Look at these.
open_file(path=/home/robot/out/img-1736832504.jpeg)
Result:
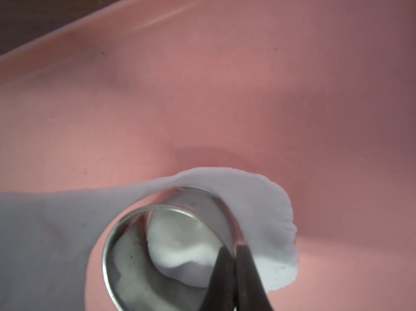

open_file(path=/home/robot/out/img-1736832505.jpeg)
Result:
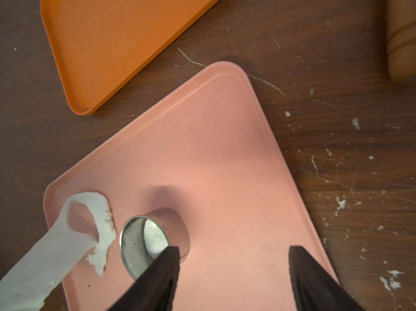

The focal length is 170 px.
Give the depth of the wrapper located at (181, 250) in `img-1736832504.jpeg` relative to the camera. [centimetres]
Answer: Approximately 11.4 cm.
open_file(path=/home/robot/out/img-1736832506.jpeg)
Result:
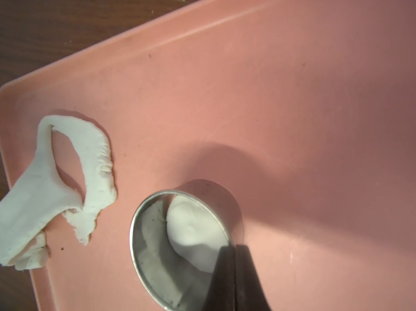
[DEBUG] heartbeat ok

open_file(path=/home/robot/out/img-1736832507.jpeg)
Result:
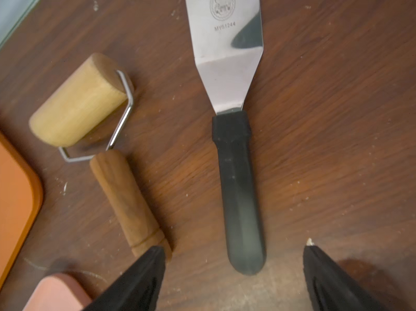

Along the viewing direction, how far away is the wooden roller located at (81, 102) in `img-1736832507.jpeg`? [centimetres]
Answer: About 16.6 cm from the camera.
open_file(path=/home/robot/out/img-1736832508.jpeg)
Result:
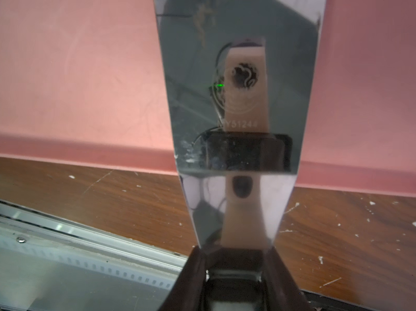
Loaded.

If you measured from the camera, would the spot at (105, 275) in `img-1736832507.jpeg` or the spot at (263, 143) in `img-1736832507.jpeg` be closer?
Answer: The spot at (263, 143) in `img-1736832507.jpeg` is nearer.
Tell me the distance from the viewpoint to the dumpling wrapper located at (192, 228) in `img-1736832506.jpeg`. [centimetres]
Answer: About 13.3 cm.
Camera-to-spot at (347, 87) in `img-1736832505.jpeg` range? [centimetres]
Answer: Close to 14.9 cm.
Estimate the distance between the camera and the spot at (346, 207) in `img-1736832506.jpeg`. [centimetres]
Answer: Looks like 10.6 cm.
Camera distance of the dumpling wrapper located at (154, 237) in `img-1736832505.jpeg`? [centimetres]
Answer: Somewhere near 21.9 cm.
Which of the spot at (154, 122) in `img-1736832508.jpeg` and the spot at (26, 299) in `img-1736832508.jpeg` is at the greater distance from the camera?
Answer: Farther: the spot at (26, 299) in `img-1736832508.jpeg`
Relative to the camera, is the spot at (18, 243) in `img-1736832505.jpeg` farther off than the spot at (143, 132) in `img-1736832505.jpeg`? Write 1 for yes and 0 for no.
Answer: 1
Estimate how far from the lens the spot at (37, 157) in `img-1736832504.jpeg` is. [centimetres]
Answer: The spot at (37, 157) in `img-1736832504.jpeg` sits about 14.0 cm away.
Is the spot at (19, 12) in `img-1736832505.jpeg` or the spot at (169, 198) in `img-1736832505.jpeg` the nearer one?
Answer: Closer: the spot at (169, 198) in `img-1736832505.jpeg`
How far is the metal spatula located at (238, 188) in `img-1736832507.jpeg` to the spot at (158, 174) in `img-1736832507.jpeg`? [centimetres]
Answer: About 8.6 cm.
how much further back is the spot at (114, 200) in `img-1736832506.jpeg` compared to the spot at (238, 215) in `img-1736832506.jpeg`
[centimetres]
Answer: Estimated 3.9 cm.
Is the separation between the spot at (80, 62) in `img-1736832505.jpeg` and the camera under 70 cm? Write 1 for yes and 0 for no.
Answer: 1
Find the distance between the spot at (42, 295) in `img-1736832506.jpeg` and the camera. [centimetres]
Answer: I'd say 20.8 cm.
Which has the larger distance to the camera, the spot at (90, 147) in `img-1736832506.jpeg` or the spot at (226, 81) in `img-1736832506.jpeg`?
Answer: The spot at (90, 147) in `img-1736832506.jpeg` is farther.
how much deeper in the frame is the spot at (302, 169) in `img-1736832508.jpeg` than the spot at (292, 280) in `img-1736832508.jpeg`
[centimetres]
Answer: Roughly 5.4 cm farther from the camera.
